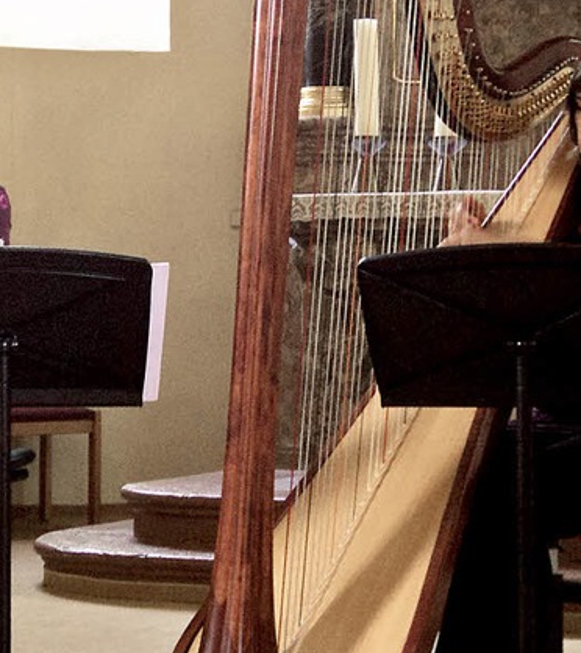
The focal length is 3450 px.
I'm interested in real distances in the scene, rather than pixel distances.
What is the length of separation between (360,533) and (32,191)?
27.1 ft

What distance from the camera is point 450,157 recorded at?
1015 centimetres

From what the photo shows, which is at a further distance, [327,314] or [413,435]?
[327,314]

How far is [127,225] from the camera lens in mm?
13981

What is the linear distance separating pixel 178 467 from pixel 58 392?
343 inches

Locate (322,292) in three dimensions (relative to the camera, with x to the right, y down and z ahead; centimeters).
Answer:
(11, -12, 1237)

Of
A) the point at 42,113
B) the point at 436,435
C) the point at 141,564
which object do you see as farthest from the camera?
the point at 42,113

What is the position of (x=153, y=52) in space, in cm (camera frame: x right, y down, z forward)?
(-56, -112, 1402)

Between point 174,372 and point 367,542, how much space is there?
8.45m

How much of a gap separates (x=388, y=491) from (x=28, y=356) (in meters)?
0.84

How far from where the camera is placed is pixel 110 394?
5276mm

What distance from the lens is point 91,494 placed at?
1247 cm

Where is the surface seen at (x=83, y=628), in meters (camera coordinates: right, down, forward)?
(-0.53, 0.77, 8.75)

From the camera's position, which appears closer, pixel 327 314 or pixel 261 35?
pixel 261 35

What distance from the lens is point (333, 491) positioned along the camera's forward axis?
231 inches

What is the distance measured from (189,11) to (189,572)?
4878 millimetres

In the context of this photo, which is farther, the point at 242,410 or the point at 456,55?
the point at 456,55

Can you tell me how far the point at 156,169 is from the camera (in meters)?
14.0

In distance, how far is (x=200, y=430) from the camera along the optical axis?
46.1ft

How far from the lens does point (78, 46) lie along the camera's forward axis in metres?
14.1

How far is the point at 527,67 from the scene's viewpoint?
655 cm

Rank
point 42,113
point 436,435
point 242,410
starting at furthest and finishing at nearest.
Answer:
point 42,113 > point 436,435 > point 242,410

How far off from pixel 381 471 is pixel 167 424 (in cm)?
808
